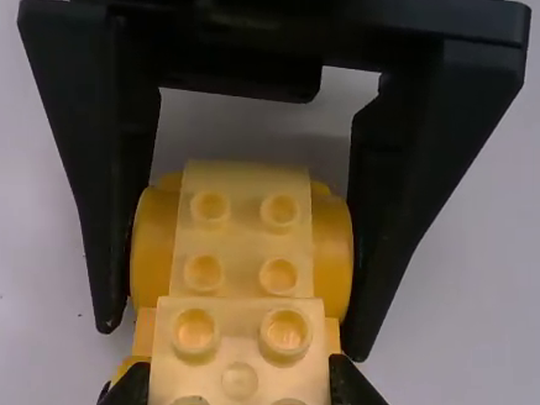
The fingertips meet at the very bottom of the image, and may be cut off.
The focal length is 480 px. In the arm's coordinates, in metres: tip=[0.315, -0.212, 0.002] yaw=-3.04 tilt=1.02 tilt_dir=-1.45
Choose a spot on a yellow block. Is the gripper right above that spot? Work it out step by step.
Yellow block: pixel (239, 385)
Where the gripper would land: (239, 387)
Error right in the image ≈ 0.000 m
Error up in the image ≈ -0.002 m
Image right, in the arm's axes = (cos(yaw), sin(yaw)) = (cos(-3.04), sin(-3.04)) = (-0.995, -0.101)
Image up, in the arm's axes = (-sin(yaw), cos(yaw)) = (0.101, -0.995)
Move = error right * image right + error up * image up = 0.000 * (-0.995, -0.101) + (-0.002) * (0.101, -0.995) = (0.000, 0.002) m
New position = tip + move = (0.315, -0.212) + (0.000, 0.002) = (0.315, -0.210) m
Distance to move = sqrt(0.000^2 + 0.002^2) = 0.002 m
Lined up (within 0.02 m)? 0.002 < 0.02, so yes
